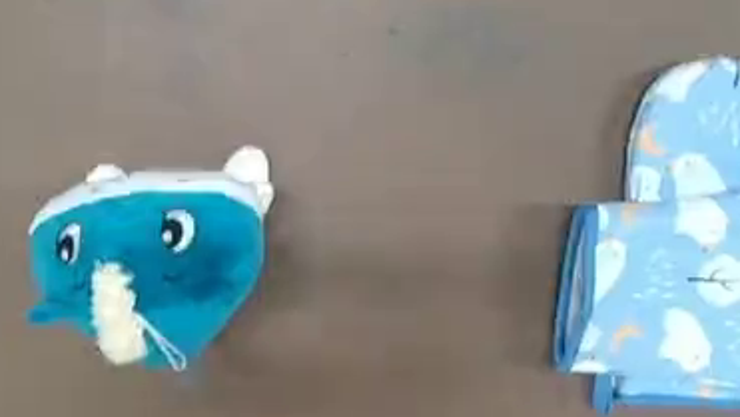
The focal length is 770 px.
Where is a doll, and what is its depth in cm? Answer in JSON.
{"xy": [148, 260], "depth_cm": 40.9}
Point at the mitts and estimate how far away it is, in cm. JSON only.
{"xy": [727, 268], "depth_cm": 55.8}
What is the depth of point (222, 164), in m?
0.579
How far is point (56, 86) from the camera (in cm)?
56.8
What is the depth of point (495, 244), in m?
0.591
